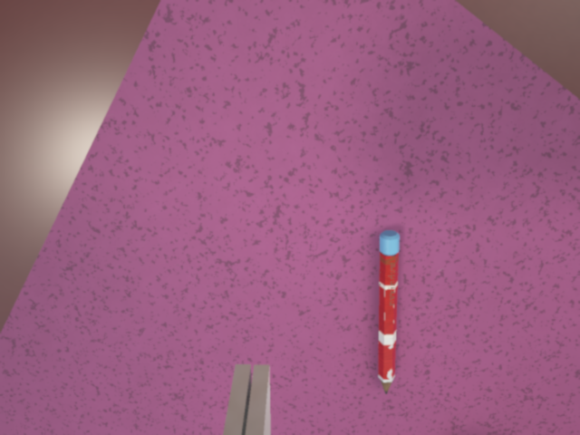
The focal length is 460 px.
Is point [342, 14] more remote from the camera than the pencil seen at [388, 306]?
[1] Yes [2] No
2
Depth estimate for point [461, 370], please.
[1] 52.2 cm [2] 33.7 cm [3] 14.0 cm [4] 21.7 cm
4
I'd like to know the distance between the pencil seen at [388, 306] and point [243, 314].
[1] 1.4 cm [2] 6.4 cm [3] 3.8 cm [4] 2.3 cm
2
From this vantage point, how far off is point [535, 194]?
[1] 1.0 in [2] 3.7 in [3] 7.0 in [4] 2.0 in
3
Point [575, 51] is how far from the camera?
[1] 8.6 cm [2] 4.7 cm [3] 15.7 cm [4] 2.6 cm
3
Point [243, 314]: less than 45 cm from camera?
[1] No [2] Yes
2
